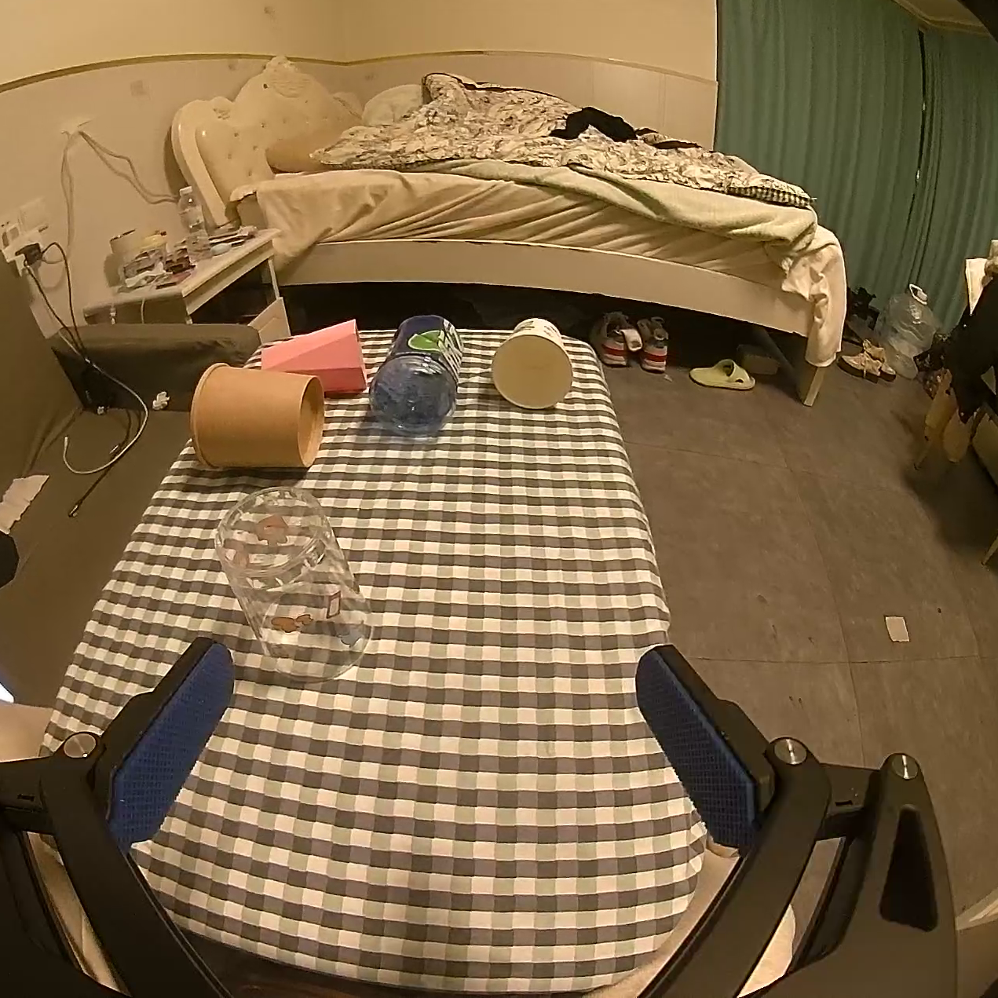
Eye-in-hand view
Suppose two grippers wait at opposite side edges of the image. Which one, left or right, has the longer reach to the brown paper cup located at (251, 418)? right
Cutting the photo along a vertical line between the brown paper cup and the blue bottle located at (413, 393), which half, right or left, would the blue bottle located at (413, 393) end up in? right
